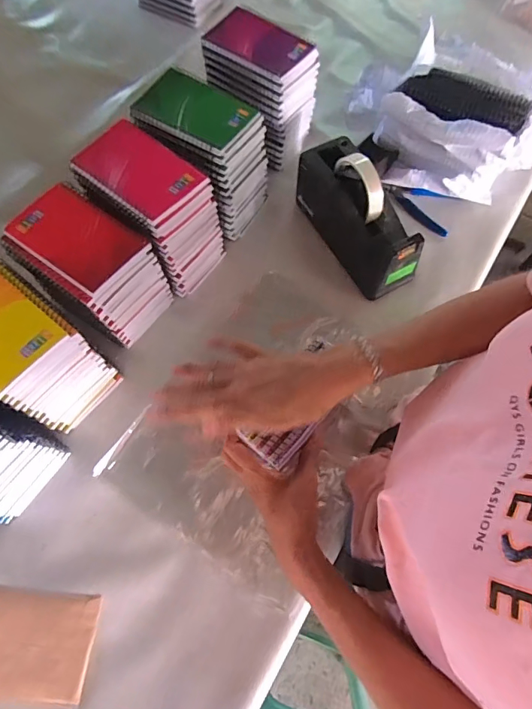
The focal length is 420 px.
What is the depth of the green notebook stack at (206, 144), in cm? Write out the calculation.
Endpoints: (158, 78), (260, 208)
Physical size ≈ 22.1 cm
Size in the image = √((260 - 158)² + (208 - 78)²) = 165 px
Distance from the camera = focal length · physical size / size in the image = 420 · 22.1 / 165 = 56.3 cm
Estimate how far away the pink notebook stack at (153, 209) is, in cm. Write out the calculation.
Endpoints: (100, 134), (216, 267)
Physical size ≈ 21.8 cm
Size in the image = √((216 - 100)² + (267 - 134)²) = 176 px
Distance from the camera = focal length · physical size / size in the image = 420 · 21.8 / 176 = 52.0 cm
